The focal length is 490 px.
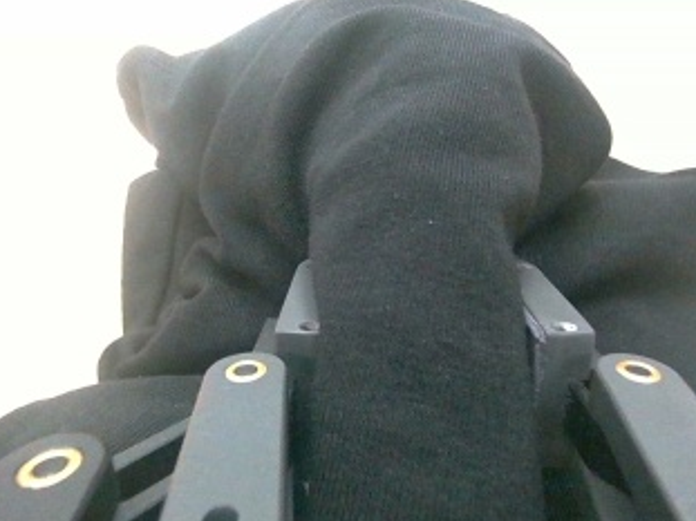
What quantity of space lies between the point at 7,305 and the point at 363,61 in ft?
0.443

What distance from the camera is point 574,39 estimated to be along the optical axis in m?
0.211

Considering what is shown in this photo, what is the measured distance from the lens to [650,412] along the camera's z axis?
0.192 feet

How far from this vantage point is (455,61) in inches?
3.28

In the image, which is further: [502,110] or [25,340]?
[25,340]

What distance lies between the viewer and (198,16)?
0.263 m

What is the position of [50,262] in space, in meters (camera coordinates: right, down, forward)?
(-0.097, 0.001, 0.164)

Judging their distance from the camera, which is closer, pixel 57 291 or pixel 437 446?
pixel 437 446

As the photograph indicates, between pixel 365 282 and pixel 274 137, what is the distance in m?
0.039

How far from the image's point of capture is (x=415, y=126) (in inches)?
3.08

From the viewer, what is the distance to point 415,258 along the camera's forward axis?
0.231 ft

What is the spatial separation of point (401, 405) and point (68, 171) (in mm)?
181

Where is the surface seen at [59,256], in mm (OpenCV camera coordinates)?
(-95, -1, 165)

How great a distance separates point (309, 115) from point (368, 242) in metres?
0.033

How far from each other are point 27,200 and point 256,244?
125mm

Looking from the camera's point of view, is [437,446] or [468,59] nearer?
[437,446]

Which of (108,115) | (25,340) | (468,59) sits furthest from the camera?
(108,115)

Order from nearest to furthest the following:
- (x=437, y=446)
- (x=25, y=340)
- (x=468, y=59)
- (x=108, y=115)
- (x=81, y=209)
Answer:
(x=437, y=446) → (x=468, y=59) → (x=25, y=340) → (x=81, y=209) → (x=108, y=115)

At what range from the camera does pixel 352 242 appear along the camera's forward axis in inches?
2.96

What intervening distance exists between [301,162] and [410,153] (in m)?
0.025

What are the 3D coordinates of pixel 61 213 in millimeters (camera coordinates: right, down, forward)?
(-102, -17, 178)

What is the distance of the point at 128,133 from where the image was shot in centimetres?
20.3

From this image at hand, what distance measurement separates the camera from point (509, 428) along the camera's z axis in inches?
2.49
